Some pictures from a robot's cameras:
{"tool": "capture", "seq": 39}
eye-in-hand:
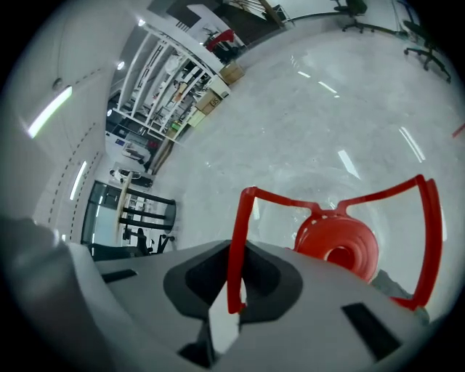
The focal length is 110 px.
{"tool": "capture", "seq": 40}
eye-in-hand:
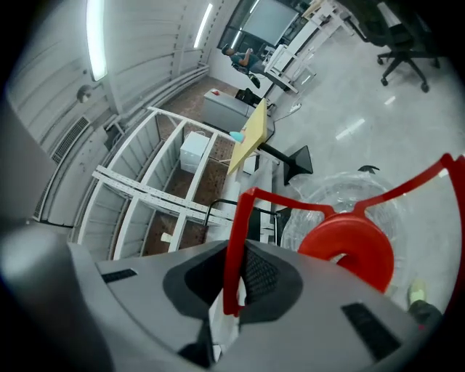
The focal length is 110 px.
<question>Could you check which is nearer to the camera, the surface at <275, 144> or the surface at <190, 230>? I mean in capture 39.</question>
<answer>surface at <275, 144></answer>
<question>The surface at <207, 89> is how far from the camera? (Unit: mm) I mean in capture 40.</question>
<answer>2823</answer>
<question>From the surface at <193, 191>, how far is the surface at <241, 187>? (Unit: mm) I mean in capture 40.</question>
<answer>1124</answer>
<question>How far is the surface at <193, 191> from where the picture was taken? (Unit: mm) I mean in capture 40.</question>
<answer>960</answer>
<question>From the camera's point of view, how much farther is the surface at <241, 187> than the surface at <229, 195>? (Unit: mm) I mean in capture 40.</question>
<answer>746</answer>
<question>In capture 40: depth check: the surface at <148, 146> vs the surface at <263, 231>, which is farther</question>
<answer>surface at <148, 146></answer>
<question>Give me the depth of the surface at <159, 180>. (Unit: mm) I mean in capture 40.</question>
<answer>1193</answer>
